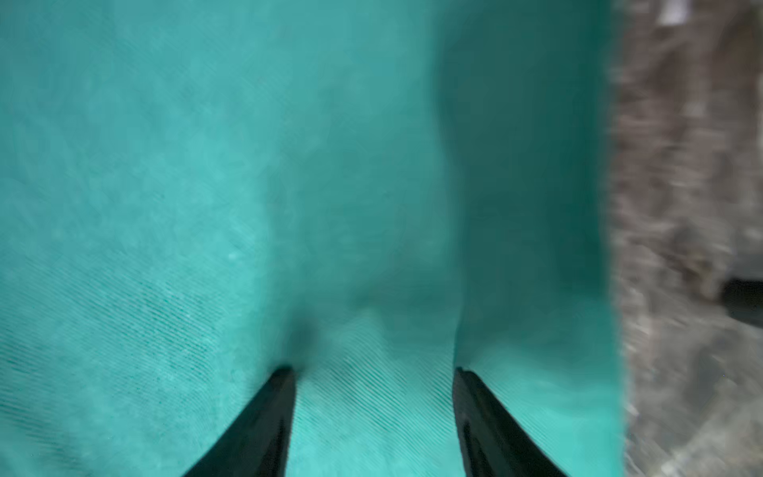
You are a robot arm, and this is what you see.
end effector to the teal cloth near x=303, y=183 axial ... 0.021 meters.
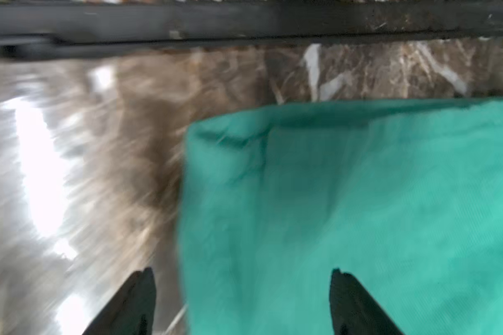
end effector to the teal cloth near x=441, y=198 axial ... 0.055 meters.
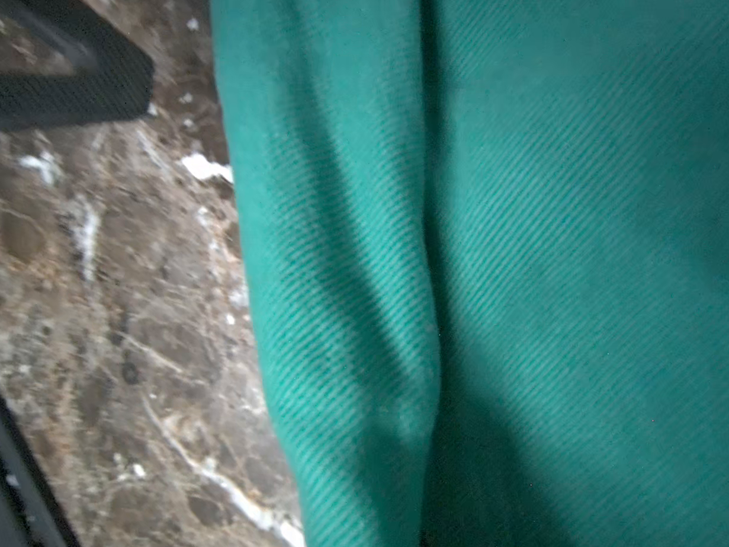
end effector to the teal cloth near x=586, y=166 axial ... 0.028 meters.
